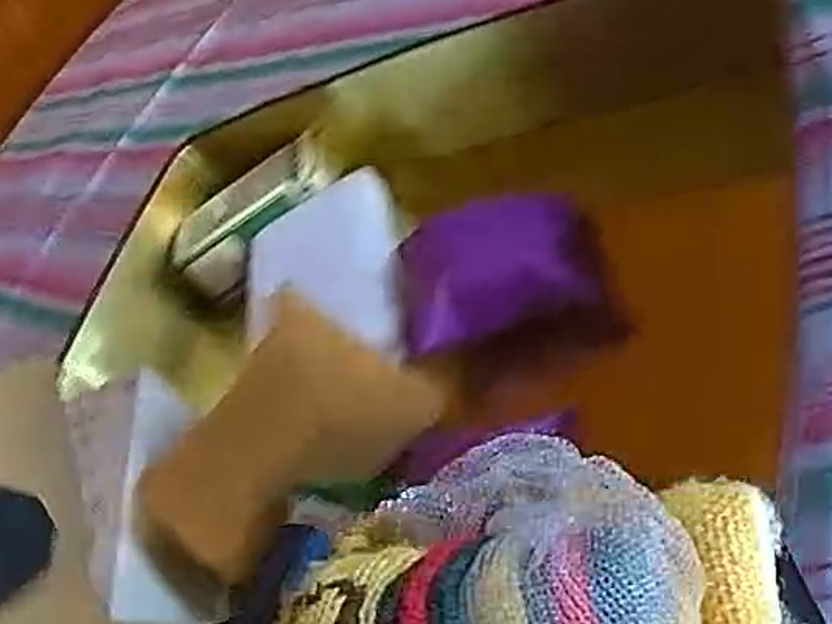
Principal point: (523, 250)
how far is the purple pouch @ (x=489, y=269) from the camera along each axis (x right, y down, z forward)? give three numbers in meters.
-0.010, -0.008, 0.285
